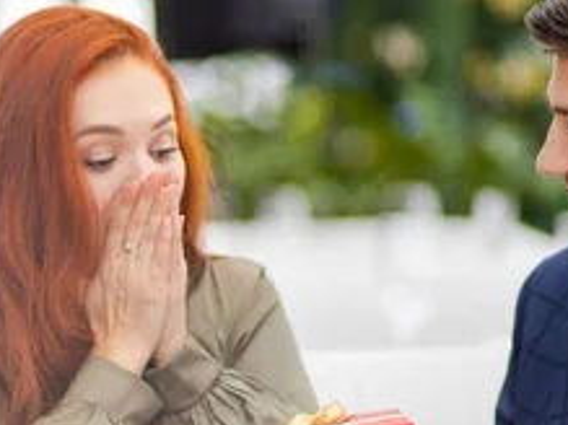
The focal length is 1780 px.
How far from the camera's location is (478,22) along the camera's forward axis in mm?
5641

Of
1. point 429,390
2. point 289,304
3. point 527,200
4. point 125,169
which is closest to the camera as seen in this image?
point 125,169

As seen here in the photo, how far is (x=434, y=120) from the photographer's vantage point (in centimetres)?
554

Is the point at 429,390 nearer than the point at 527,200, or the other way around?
the point at 429,390

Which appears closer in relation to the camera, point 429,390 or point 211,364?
point 211,364

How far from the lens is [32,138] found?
1.64 m

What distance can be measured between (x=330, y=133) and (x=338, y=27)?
19.0 inches

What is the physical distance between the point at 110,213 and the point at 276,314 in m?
0.25

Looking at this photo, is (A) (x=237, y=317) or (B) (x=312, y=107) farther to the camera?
(B) (x=312, y=107)

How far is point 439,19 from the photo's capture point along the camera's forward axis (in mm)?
5741

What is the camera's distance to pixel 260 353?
1775mm

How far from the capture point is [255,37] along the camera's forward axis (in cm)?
723

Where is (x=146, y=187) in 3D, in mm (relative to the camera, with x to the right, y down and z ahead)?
(-125, -22, 1618)

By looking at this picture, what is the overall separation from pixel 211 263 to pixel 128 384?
0.67 feet

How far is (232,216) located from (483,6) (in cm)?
105

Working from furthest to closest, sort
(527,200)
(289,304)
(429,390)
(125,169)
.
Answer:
1. (527,200)
2. (289,304)
3. (429,390)
4. (125,169)

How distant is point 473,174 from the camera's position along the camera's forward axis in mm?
5207

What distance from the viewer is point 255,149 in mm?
5923

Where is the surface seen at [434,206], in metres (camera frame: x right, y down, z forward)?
(0.45, -0.02, 5.33)

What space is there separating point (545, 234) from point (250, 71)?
2.36 meters

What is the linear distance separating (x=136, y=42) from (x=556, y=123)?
44 cm

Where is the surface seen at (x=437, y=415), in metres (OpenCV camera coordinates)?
(0.20, 0.27, 2.34)

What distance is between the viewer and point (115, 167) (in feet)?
5.35
